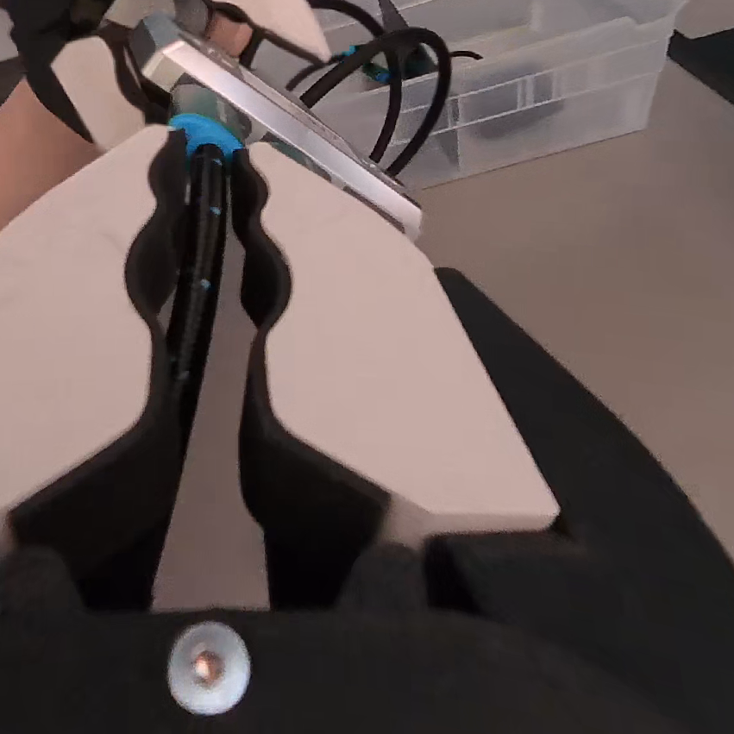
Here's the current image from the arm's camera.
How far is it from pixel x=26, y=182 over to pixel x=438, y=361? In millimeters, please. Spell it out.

four hundred three millimetres

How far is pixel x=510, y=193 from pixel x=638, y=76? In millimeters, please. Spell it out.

one hundred ten millimetres

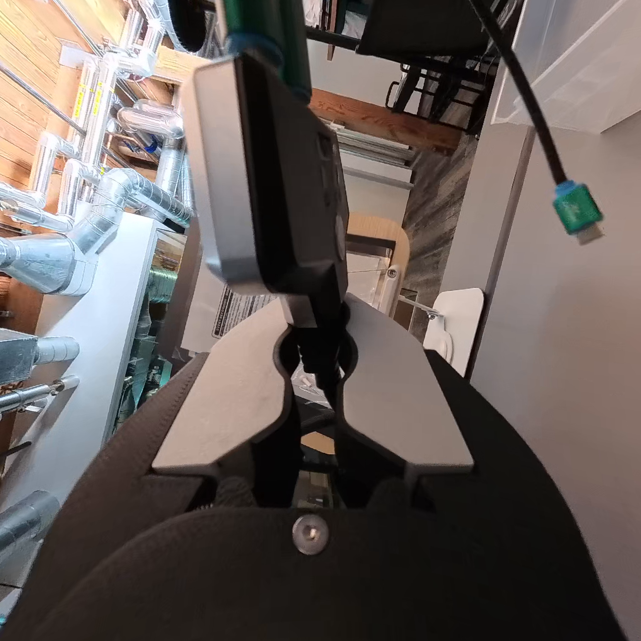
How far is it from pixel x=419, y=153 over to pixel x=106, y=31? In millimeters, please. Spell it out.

three thousand four hundred thirty-five millimetres

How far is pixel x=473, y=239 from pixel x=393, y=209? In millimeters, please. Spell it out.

three thousand nine hundred forty-three millimetres

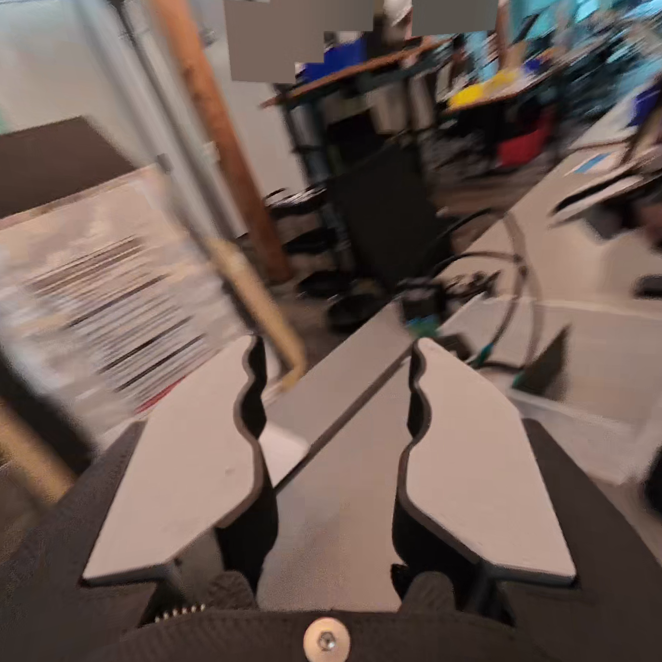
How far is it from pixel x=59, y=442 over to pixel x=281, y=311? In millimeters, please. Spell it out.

two thousand five hundred ninety-nine millimetres

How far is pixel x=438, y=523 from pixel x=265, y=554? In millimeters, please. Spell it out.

thirty-four millimetres

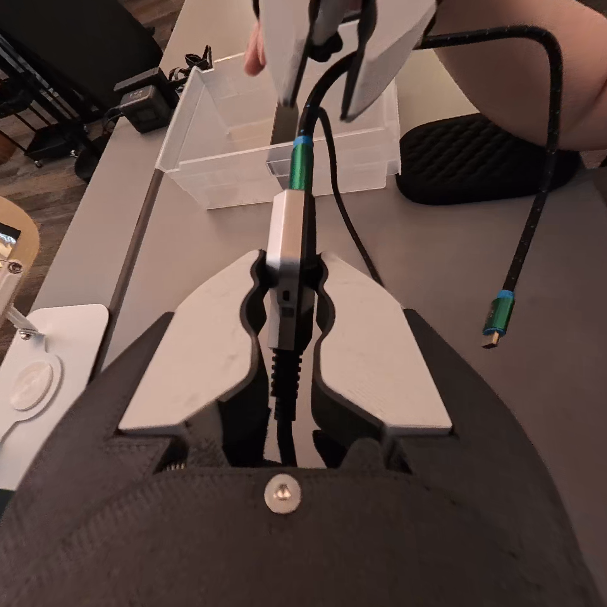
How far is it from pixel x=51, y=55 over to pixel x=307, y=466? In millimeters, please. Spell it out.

nine hundred ninety-six millimetres

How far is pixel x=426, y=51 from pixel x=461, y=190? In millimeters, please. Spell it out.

three hundred four millimetres

